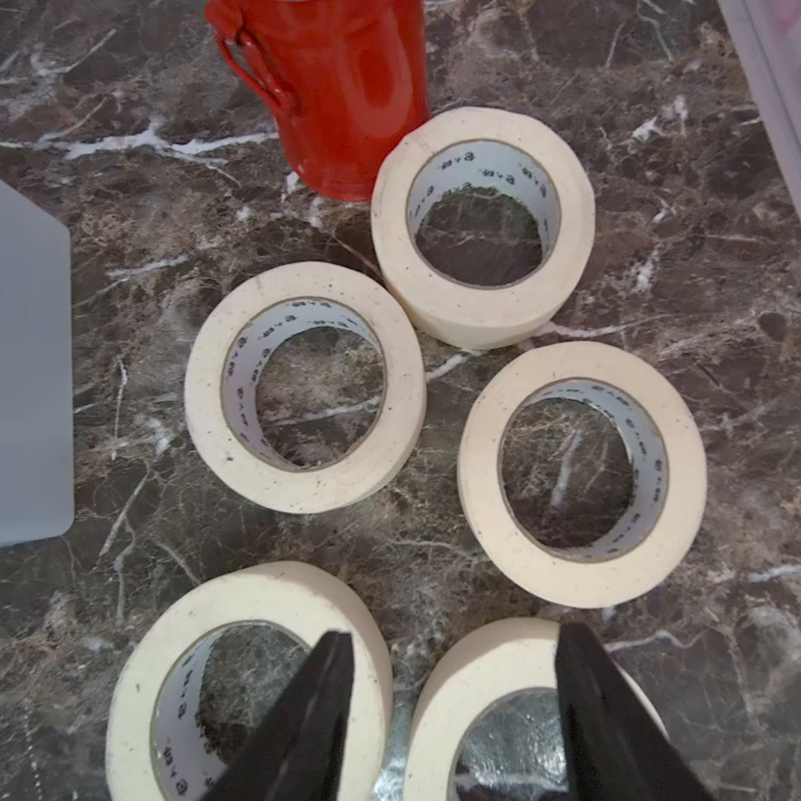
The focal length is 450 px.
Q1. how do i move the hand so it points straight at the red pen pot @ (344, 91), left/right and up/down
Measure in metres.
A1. left: 0.047 m, then up: 0.114 m

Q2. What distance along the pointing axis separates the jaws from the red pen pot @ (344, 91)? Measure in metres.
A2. approximately 0.172 m

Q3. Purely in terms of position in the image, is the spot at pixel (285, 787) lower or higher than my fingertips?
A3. lower

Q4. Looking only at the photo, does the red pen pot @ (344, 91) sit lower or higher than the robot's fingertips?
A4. higher

